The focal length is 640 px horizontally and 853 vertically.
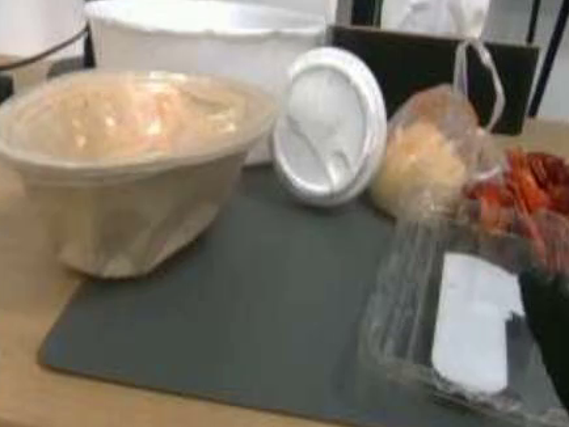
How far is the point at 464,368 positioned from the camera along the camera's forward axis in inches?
11.57

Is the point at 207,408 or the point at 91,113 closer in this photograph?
the point at 207,408

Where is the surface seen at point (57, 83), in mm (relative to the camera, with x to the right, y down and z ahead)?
(-140, -60, 386)

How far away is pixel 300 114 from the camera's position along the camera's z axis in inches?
18.05

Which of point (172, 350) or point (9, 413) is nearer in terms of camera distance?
point (9, 413)

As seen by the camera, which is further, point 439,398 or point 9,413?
point 439,398

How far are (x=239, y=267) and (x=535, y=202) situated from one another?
0.20m

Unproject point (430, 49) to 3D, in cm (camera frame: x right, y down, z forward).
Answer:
(15.6, -13.1, 72.3)

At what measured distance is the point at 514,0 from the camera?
8.820 ft

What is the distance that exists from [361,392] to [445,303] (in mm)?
79

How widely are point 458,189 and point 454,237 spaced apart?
36 millimetres

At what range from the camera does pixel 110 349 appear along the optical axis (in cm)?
28.6

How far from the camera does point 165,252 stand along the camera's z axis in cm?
36.0

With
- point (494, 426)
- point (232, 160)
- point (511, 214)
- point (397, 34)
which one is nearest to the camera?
point (494, 426)

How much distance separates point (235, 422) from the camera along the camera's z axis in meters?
0.26

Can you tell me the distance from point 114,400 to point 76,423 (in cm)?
2.0

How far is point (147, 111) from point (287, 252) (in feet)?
0.40

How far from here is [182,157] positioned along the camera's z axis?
0.30 m

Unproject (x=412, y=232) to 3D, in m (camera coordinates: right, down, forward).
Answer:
(0.077, 0.010, 0.401)

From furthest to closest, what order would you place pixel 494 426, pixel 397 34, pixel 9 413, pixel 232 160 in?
pixel 397 34 > pixel 232 160 > pixel 494 426 > pixel 9 413

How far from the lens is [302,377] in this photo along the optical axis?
28.9 cm

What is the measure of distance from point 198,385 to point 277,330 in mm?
60

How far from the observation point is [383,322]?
301 mm
